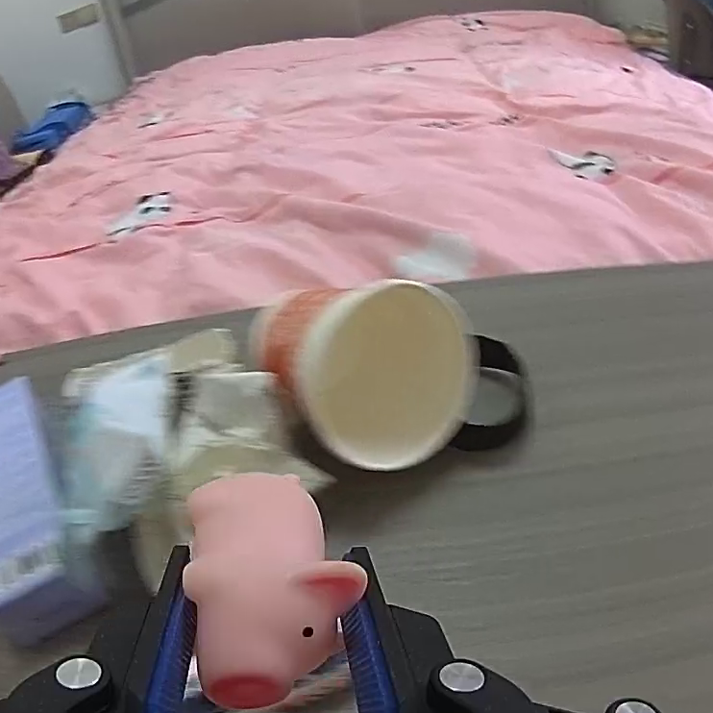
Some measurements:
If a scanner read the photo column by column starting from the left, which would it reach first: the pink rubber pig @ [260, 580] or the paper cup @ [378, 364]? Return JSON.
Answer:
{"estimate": "the pink rubber pig"}
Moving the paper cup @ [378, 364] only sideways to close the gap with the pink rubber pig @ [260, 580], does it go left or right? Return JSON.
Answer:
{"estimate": "left"}
